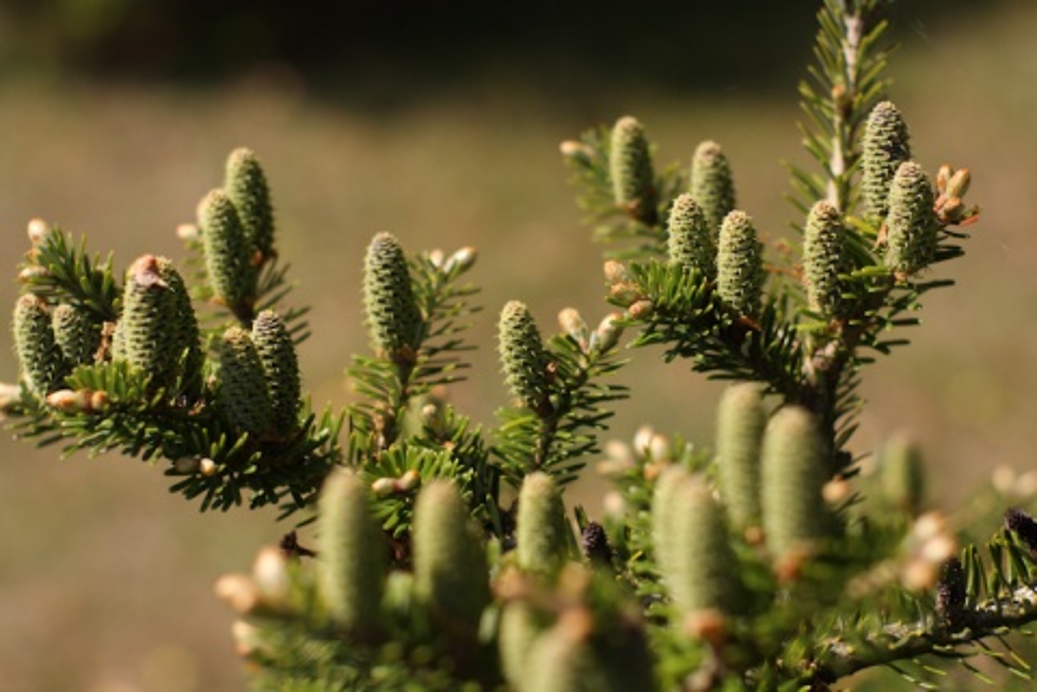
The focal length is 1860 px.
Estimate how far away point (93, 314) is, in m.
0.711
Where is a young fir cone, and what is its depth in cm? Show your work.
Pixel: (351, 554)
Endpoints: (342, 470), (357, 634)
Apparent size = √((357 − 342)² + (634 − 470)²) = 165 px
Physical size ≈ 4.5 cm
Depth = focal length × physical size ÷ apparent size = 1860 × 4.5 ÷ 165 = 50.7 cm
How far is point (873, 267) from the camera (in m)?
0.650
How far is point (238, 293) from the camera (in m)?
0.749
